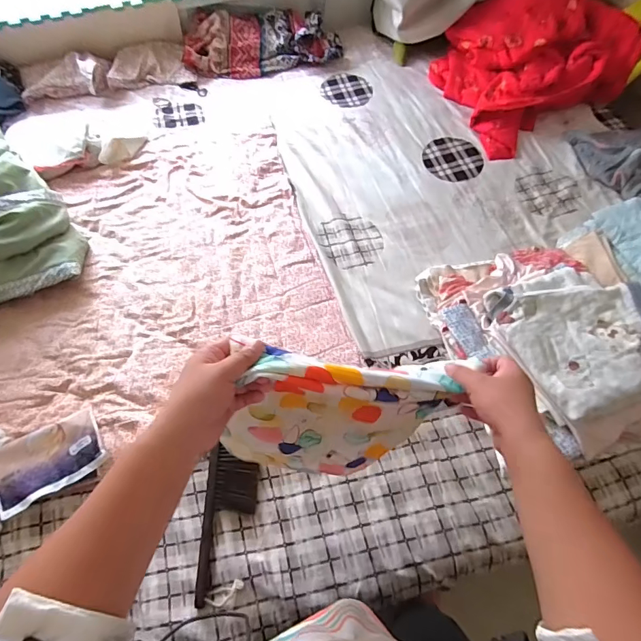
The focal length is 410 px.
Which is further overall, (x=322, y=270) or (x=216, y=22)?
(x=216, y=22)

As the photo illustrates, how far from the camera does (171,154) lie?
1254 mm

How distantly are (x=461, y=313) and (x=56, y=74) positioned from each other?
1513mm

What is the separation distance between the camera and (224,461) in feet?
2.621

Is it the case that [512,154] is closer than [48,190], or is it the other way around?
[48,190]

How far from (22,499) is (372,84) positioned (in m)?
1.549

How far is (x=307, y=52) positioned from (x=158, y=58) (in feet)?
1.764

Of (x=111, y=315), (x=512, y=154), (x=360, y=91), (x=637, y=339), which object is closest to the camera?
(x=637, y=339)

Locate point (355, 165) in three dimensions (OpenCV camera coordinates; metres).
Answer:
(0.104, -0.472, 1.256)

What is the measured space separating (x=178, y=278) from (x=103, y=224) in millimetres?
301

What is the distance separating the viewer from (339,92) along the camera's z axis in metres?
1.435

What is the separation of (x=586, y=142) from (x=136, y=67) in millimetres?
1520

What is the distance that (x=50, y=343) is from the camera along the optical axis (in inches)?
35.73

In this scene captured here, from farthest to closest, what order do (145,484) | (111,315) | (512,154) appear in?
(512,154) → (111,315) → (145,484)

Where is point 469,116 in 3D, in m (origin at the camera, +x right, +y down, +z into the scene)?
(0.482, -0.665, 1.365)

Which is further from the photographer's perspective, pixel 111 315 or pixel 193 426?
pixel 111 315

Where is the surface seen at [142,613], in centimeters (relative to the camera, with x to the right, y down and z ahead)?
(-30.0, 49.2, 68.6)

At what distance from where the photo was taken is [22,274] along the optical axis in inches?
37.14

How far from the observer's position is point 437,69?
1435 millimetres

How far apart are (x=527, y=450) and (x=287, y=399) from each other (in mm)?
255

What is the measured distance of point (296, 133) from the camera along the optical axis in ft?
4.313

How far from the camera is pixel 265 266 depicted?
3.421ft

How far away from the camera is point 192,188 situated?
1.186 m
